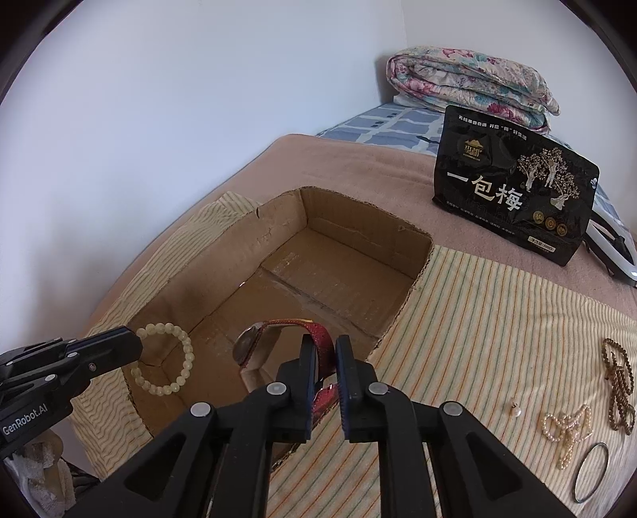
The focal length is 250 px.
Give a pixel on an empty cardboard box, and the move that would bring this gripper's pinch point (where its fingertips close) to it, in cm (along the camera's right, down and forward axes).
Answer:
(327, 279), offset (0.6, -3.4, 11.8)

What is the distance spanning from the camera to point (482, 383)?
16.0 cm

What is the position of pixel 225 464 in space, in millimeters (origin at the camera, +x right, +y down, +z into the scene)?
(-23, 46, 44)

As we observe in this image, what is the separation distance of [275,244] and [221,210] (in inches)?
6.20

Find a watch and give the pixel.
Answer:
(279,343)

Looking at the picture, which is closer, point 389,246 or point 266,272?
point 389,246

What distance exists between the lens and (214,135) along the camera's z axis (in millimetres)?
394

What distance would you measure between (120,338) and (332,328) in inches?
6.63

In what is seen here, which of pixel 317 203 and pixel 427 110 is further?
pixel 427 110

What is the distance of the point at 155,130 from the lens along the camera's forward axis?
0.954 ft

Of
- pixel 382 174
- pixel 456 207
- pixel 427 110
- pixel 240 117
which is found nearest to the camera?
pixel 456 207

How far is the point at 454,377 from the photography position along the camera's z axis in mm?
170

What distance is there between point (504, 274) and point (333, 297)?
0.652ft

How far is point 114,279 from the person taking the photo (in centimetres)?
32.6

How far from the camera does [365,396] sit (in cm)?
7.7

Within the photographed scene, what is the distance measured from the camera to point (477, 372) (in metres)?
0.167

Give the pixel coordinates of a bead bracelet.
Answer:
[167,365]

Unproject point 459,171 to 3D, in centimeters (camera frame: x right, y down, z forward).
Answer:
(18.3, -13.8, 26.4)

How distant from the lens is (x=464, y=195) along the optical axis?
0.906 ft

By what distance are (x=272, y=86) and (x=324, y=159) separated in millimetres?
245
